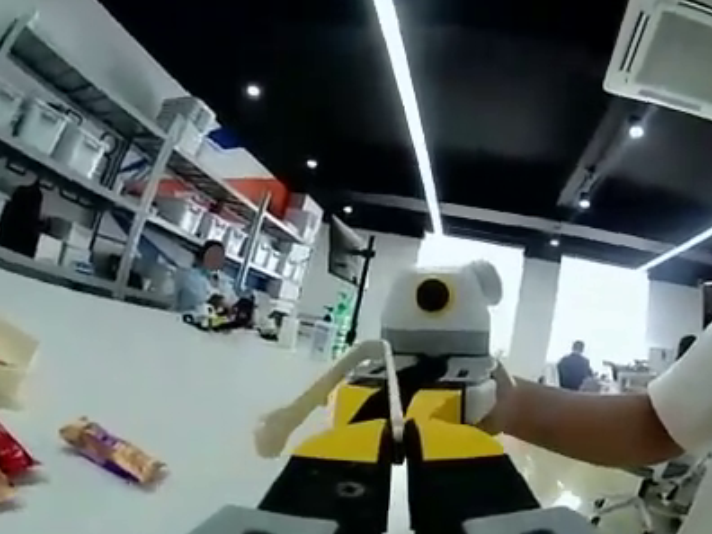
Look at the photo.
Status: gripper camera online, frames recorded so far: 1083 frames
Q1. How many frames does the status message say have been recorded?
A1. 1083 frames

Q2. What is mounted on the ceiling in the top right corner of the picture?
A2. A white air conditioning unit

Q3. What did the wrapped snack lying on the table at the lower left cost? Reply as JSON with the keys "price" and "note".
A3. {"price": null, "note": "The price can't be told from the photo."}

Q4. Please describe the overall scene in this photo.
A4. The photo shows a bright indoor workspace with a dark ceiling, strip lights and metal shelves full of bins along the left. In front is a white tabletop with a few wrapped items on it, along with black and yellow gripper jaws and a white device with a round black spot. An arm reaches in from the right, and other people are in the background.

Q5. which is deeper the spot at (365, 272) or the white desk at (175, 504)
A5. spot at (365, 272)

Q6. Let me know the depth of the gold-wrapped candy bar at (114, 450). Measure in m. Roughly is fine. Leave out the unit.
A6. 0.2

